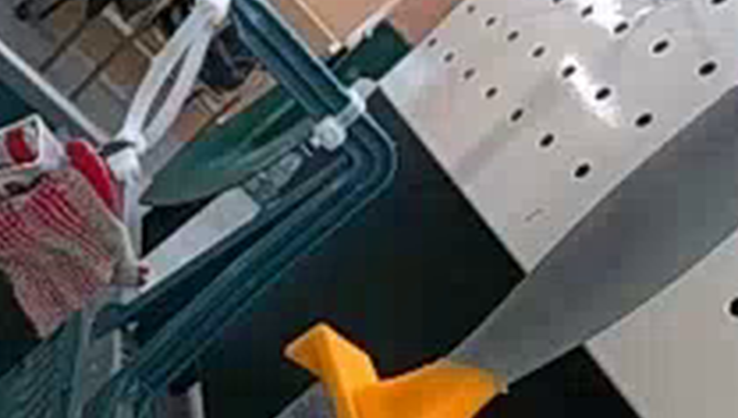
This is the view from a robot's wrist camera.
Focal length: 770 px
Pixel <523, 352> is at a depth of 154 millimeters.
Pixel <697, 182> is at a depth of 142 millimeters.
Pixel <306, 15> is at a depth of 3532 millimeters.
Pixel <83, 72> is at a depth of 3264 millimeters.
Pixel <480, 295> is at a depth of 443 millimeters.
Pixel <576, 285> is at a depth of 150 millimeters.
